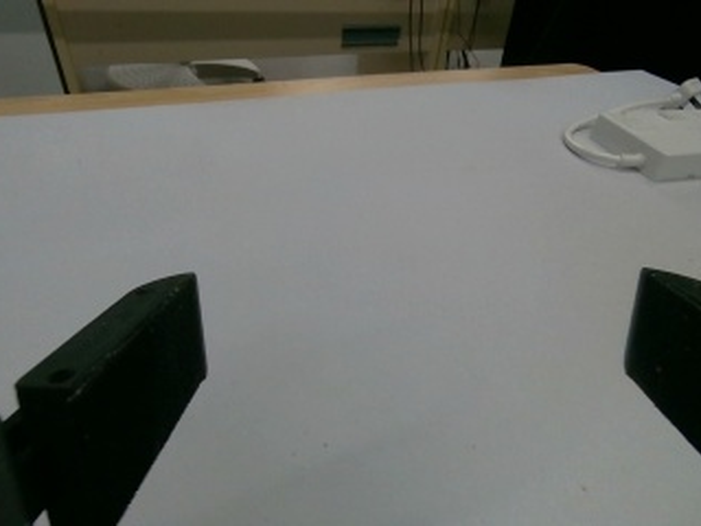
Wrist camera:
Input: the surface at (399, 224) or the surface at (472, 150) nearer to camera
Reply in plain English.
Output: The surface at (399, 224) is closest.
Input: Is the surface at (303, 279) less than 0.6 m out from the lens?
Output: Yes.
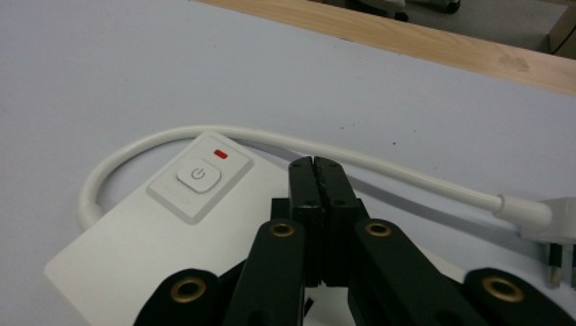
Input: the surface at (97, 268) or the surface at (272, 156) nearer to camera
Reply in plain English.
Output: The surface at (97, 268) is closest.
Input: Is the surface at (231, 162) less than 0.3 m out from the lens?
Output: Yes.
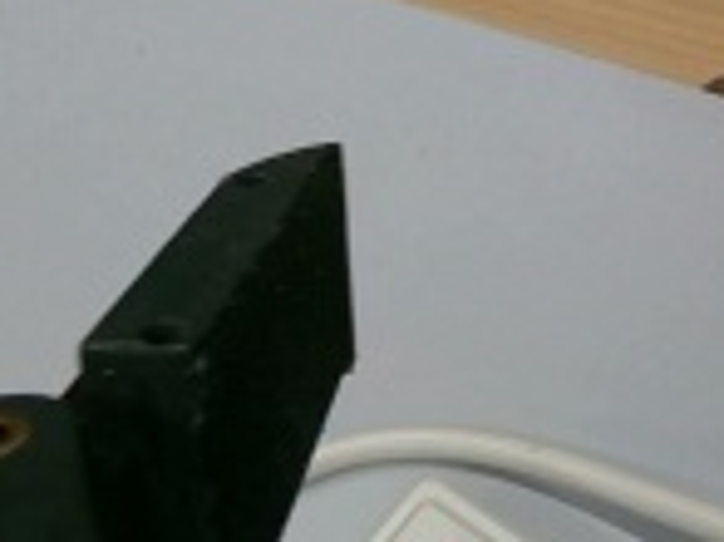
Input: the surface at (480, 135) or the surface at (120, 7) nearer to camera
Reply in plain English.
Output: The surface at (480, 135) is closest.
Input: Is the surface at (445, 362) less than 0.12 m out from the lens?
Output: No.
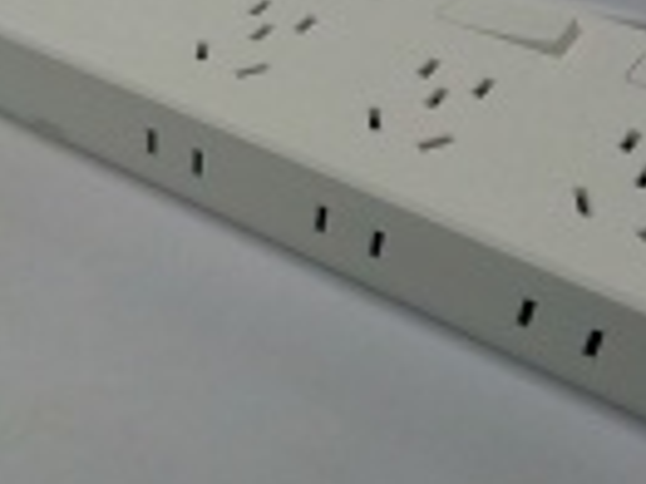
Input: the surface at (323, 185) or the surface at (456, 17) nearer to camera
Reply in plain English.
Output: The surface at (323, 185) is closest.
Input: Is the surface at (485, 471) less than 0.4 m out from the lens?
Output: Yes.
